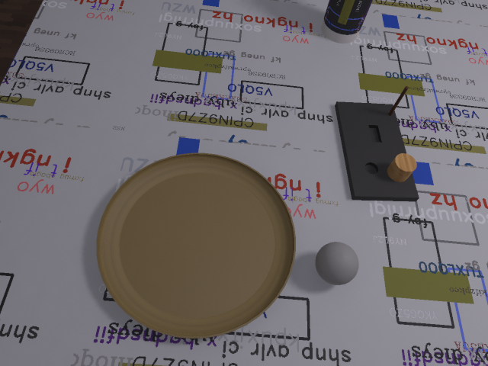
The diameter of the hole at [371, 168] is 1.5cm.
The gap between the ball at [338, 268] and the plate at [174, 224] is 1.9cm.
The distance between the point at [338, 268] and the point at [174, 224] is 16.2cm.
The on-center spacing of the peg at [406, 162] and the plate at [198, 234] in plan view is 23.3cm.
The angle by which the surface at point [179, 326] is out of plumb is 69°.
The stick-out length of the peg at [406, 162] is 2.2cm.
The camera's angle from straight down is 31°.
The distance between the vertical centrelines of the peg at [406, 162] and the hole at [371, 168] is 2.9cm.
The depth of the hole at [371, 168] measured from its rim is 0.5cm.
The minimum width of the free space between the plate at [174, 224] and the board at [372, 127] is 7.7cm.
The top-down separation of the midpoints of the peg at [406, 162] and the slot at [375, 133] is 5.7cm.
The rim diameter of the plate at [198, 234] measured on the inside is 18.5cm.
